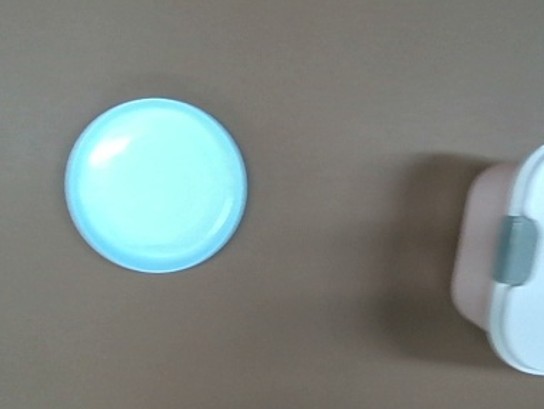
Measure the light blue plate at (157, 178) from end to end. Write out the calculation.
True span ≈ 19.0 cm
Edges: (66, 185), (246, 185)
Apparent span = 246 − 66 = 180 px
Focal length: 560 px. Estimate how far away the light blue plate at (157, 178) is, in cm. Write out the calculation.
Distance from the camera = focal length × true span ÷ apparent span = 560 × 19.0 ÷ 180 = 59.1 cm
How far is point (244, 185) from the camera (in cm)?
61.6
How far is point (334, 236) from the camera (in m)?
0.654
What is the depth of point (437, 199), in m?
0.673
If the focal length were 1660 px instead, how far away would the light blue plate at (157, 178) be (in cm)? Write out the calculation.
Distance from the camera = focal length × true span ÷ apparent span = 1660 × 19.0 ÷ 180 = 175.2 cm
